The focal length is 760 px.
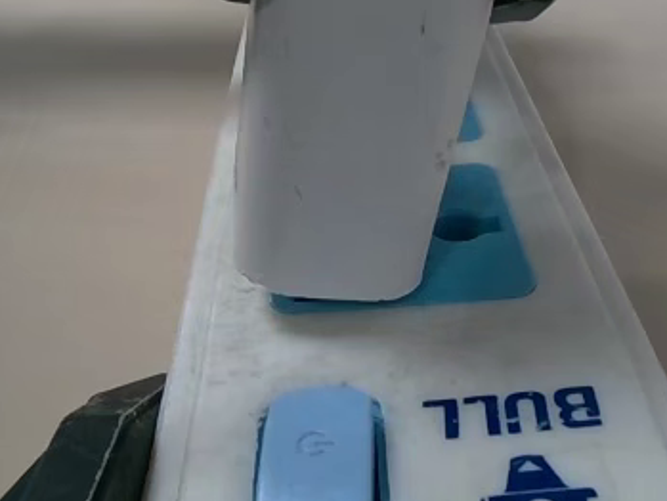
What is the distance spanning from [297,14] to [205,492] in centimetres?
4.5

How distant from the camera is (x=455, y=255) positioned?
0.097 m

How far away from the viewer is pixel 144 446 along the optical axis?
0.077 metres

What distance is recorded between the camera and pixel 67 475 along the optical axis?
68mm

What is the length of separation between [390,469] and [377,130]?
3.4 cm

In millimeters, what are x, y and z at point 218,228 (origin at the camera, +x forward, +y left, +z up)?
(107, 16, 3)

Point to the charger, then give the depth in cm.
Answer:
(375,85), 7.6 cm

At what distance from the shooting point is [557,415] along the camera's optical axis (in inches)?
2.91

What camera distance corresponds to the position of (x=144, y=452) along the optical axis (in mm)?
76

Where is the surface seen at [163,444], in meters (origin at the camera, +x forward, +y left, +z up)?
(0.075, 0.017, -0.020)

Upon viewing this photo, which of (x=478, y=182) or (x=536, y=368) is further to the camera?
(x=478, y=182)

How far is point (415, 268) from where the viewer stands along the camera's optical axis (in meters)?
0.088

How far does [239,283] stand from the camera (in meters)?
0.095

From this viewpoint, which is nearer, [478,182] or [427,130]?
[427,130]

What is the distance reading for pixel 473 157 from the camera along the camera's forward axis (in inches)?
4.66

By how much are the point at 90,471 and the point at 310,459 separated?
0.020 meters
